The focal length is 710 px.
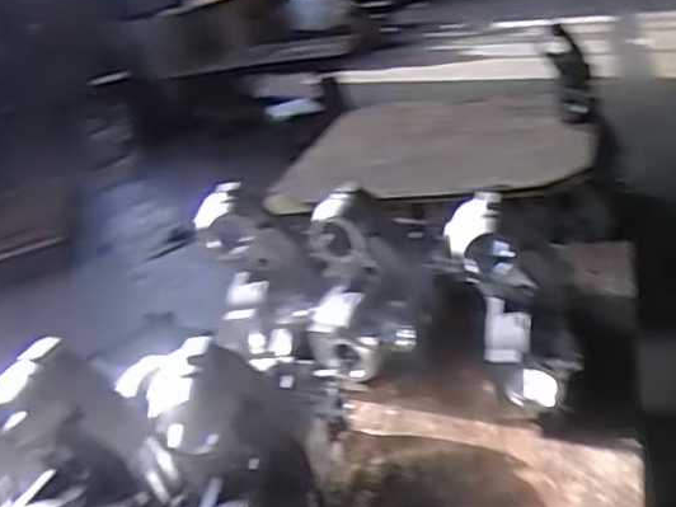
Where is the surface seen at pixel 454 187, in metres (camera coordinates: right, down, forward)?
(0.357, -0.201, 2.156)

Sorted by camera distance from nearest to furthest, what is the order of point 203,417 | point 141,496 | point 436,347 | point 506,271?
point 203,417
point 141,496
point 506,271
point 436,347

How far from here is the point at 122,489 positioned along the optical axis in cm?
111.0

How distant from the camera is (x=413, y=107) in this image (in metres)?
2.91

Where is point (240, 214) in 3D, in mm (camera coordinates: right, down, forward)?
(-188, -79, 1583)

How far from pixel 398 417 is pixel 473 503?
27.1cm

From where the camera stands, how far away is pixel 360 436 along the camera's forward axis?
4.163ft

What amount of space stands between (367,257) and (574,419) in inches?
20.35

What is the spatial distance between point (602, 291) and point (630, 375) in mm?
227

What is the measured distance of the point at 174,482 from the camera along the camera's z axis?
1160mm

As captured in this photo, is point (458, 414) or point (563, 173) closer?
point (458, 414)

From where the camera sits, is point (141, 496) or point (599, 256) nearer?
point (141, 496)

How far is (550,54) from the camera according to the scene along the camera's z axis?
244.2cm

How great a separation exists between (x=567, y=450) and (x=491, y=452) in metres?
0.13

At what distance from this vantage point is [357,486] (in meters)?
1.16

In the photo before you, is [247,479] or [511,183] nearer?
[247,479]

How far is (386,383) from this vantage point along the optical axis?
4.493ft

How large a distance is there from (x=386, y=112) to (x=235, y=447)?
6.864ft

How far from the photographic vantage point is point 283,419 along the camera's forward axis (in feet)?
3.39

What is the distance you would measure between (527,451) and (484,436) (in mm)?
91

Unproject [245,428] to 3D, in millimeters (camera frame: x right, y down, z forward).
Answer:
(-120, 244, 1025)

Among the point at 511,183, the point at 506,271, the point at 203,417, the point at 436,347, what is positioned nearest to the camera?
the point at 203,417

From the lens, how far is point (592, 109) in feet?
8.07
